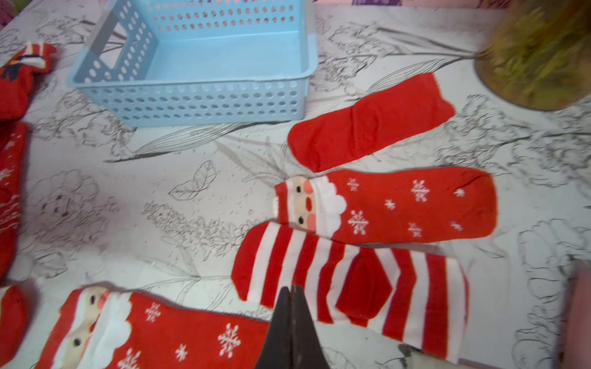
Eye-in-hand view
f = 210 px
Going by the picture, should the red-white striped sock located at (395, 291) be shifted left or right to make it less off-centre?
left
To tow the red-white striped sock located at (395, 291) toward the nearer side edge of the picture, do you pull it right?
yes
